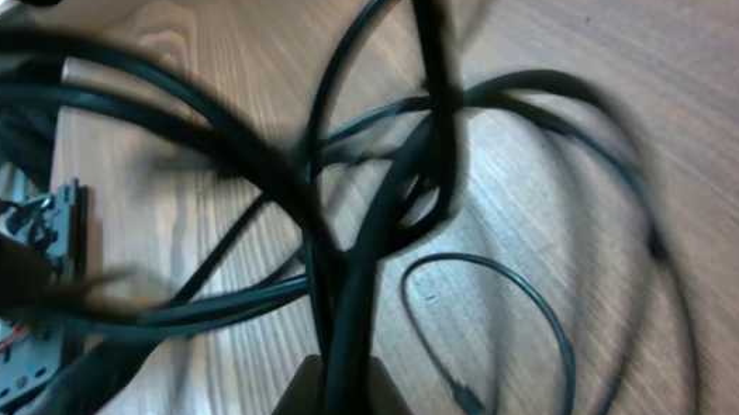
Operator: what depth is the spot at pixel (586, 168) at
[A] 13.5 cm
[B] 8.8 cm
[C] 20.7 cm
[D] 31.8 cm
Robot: [D]
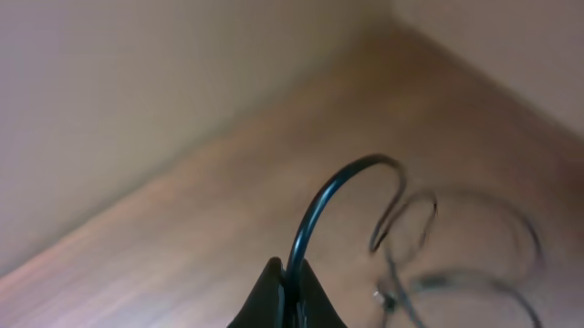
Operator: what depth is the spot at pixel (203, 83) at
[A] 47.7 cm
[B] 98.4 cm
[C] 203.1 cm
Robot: [A]
